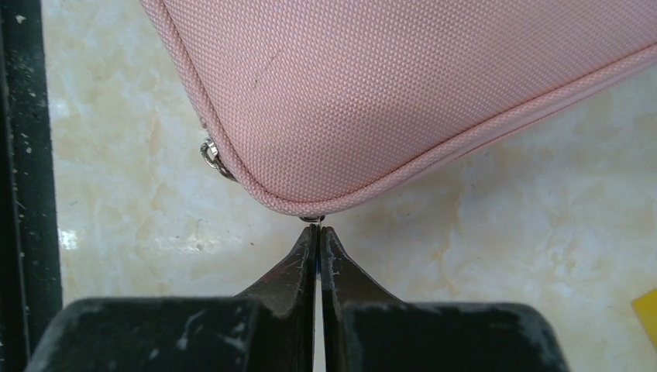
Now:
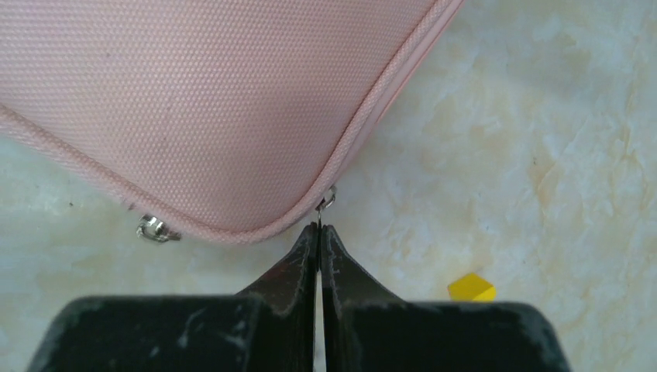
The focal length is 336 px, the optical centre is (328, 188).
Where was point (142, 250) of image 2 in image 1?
hidden
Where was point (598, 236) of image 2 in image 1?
out of view
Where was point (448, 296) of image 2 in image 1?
[633, 315]
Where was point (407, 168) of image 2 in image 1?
[562, 174]
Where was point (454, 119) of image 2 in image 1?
[613, 113]
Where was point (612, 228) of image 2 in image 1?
out of view
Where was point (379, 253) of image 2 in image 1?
[538, 269]
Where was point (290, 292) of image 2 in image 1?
on the gripper
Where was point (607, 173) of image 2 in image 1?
out of view
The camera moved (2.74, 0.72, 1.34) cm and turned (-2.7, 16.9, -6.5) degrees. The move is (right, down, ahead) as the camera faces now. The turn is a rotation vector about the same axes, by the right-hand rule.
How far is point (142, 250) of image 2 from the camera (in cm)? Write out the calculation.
Match in image 1: hidden, so can't triangulate
Depth: about 19.7 cm
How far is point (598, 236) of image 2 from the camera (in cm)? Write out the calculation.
Match in image 1: out of view, so can't triangulate
Depth: about 30.3 cm
